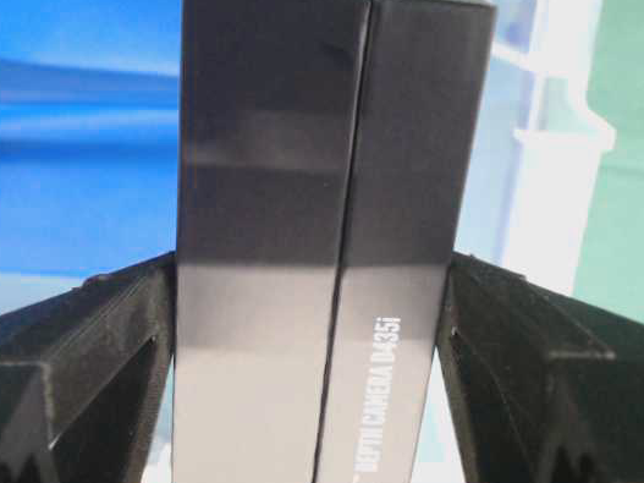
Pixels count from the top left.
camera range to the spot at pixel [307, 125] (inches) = 5
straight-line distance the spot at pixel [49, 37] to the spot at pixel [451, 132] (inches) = 10
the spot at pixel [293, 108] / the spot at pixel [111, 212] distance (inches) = 10
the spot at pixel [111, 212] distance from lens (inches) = 14
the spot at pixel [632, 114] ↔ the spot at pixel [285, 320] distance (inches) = 12
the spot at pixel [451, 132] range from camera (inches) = 5
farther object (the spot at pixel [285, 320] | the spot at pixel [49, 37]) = spot at pixel [49, 37]
